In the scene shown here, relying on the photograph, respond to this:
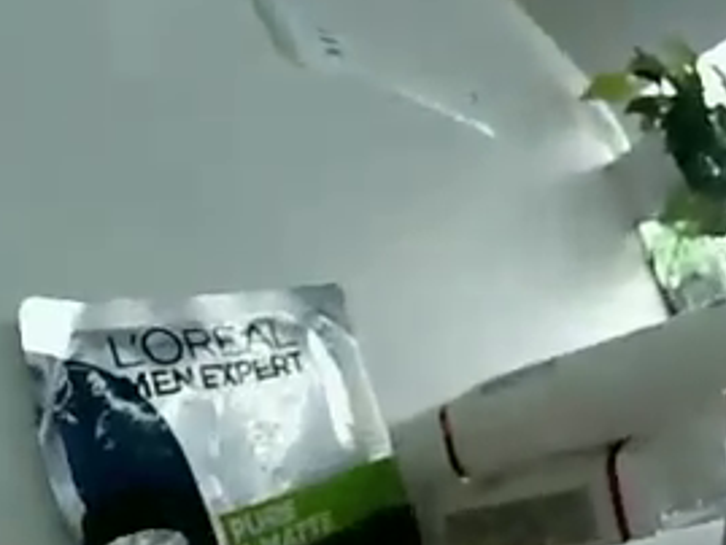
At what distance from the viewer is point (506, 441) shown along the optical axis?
155 millimetres

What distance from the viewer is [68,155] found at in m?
0.158

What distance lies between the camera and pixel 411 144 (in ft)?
1.109

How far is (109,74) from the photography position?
0.187 metres

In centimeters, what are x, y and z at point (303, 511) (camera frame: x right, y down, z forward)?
(-1.6, 7.0, 15.7)

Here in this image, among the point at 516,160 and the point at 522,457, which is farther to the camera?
the point at 516,160

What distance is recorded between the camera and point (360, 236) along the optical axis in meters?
0.251

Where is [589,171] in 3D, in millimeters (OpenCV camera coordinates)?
(338, -157, 791)

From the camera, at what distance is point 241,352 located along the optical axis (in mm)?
170

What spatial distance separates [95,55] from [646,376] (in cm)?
20.4

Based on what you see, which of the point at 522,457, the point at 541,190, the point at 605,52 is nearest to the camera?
the point at 522,457

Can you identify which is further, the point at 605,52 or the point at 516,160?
the point at 605,52

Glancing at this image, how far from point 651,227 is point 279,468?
960 millimetres

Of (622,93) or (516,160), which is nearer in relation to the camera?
(516,160)

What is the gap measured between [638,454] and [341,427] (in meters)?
0.097

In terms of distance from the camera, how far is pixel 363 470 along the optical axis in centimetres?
18.2

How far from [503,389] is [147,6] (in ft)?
0.689

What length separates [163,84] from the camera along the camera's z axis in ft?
0.671

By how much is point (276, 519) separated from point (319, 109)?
200mm

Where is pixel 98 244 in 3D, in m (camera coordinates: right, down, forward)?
(-0.075, -0.010, 0.152)

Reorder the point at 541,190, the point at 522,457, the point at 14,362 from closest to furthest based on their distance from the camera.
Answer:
the point at 14,362 → the point at 522,457 → the point at 541,190

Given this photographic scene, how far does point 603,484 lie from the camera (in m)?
0.139
